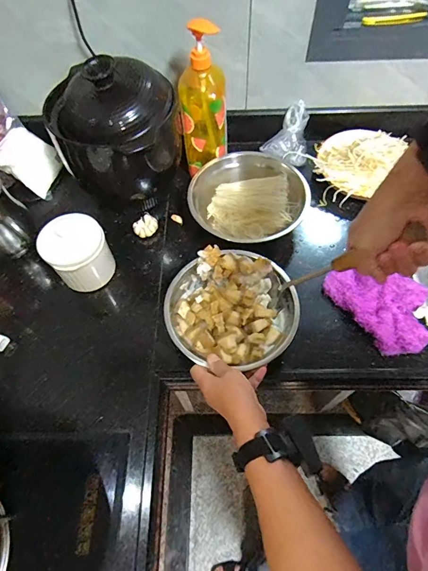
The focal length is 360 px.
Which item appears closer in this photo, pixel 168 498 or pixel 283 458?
pixel 283 458

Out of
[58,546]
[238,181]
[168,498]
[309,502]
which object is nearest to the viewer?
[309,502]

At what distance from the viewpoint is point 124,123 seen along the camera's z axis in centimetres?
63.5

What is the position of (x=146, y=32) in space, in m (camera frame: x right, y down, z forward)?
(-0.126, -0.471, 0.674)

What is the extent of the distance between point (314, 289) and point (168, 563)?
0.91 m

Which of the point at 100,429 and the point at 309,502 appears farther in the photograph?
the point at 100,429

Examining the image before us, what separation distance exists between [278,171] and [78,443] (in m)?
0.61

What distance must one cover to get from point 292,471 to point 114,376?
1.086 feet

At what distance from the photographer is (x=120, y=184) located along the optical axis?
27.25 inches

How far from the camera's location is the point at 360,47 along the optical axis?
69.3 cm

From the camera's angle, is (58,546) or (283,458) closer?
(283,458)

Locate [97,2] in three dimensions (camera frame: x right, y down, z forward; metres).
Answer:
(-0.202, -0.490, 0.627)

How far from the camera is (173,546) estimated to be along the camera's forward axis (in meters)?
1.04

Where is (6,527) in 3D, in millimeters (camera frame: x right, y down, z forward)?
(-277, 322, 483)

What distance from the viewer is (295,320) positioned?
58.9 cm

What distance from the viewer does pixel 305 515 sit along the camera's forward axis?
353mm

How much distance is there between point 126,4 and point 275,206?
43.9 centimetres

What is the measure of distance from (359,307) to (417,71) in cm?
50.2

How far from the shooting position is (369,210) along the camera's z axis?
1.126 feet

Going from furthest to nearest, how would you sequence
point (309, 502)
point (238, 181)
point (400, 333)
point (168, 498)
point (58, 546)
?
point (168, 498)
point (238, 181)
point (400, 333)
point (58, 546)
point (309, 502)

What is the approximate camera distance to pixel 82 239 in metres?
0.62

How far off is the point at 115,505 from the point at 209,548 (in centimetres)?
76.1

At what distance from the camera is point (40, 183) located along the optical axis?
0.79 meters
